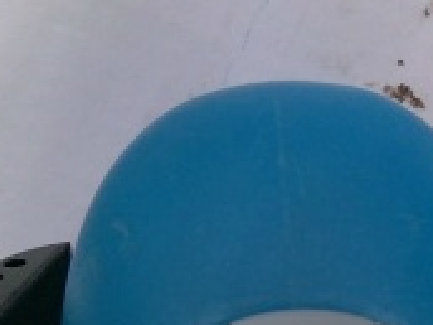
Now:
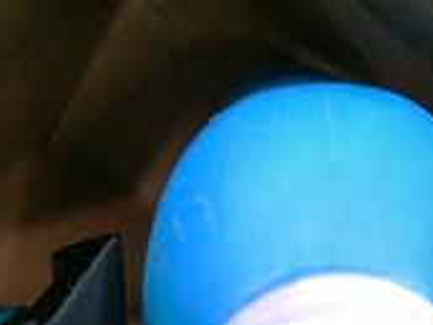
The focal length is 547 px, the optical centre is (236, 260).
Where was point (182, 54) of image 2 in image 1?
out of view
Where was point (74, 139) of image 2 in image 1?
out of view
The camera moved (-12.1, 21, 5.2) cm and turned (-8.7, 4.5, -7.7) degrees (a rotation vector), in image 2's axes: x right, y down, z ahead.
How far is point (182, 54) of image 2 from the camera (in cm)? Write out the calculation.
In image 1: out of view, so can't triangulate
Estimated depth ≈ 21.5 cm
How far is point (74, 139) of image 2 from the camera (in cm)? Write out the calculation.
In image 1: out of view, so can't triangulate
Estimated depth ≈ 22.2 cm
